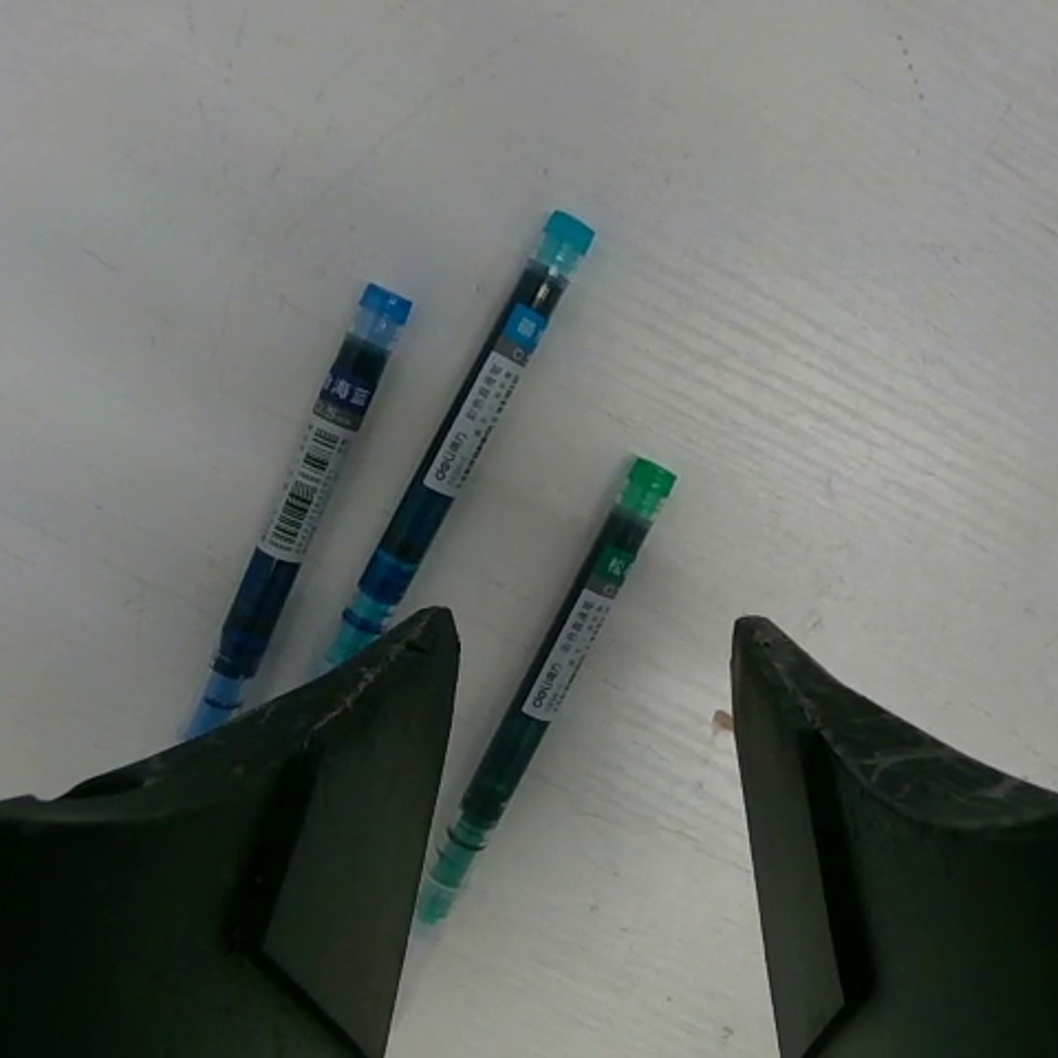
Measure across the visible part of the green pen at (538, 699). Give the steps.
Actual span ≈ 11.7 cm
Edges: (425, 924), (657, 464)
Apparent span = √((657 - 425)² + (924 - 464)²) = 515 px
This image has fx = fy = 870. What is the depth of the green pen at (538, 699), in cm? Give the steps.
Distance = focal length · actual span / apparent span = 870 · 11.7 / 515 = 19.8 cm
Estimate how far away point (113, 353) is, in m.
0.17
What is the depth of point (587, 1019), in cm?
20.6
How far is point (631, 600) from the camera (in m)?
0.19
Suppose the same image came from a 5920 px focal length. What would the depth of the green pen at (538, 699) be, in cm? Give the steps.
Distance = focal length · actual span / apparent span = 5920 · 11.7 / 515 = 134.5 cm
